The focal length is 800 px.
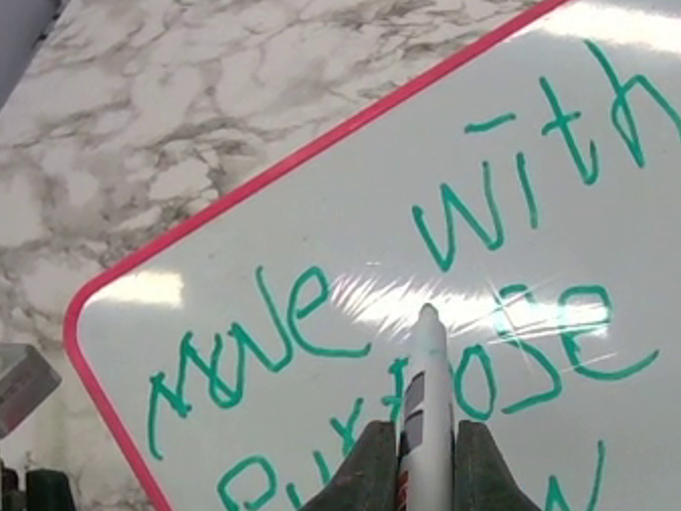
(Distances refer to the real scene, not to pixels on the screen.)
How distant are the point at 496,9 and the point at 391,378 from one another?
0.383 meters

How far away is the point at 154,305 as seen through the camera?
36.3 centimetres

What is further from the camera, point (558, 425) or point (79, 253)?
point (79, 253)

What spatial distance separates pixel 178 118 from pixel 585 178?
457 mm

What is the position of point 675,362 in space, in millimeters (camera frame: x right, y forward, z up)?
(139, 312, -44)

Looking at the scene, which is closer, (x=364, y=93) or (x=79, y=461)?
(x=79, y=461)

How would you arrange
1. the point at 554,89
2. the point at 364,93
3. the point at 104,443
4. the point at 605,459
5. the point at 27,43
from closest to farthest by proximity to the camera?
the point at 605,459 → the point at 554,89 → the point at 104,443 → the point at 364,93 → the point at 27,43

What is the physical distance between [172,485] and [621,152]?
0.789 ft

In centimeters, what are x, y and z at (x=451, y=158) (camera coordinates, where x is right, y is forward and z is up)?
(4.8, 34.3, 4.1)

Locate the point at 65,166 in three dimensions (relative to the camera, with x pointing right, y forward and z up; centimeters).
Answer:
(-23.5, 74.4, 7.5)

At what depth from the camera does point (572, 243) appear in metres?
0.327

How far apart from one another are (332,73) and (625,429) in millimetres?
425

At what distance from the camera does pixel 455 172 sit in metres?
0.342

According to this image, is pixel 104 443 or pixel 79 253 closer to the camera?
pixel 104 443

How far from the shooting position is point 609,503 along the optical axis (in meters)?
0.311

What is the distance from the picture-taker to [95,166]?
2.378ft

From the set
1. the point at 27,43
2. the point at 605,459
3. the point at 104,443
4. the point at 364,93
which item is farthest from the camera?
the point at 27,43

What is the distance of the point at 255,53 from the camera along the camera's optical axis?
718 mm

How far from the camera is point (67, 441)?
0.561 metres

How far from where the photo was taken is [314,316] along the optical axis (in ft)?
1.141

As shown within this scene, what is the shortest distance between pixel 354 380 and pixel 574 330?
0.316ft

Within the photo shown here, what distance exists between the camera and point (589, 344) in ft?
1.052

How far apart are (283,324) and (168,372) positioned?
0.182 ft
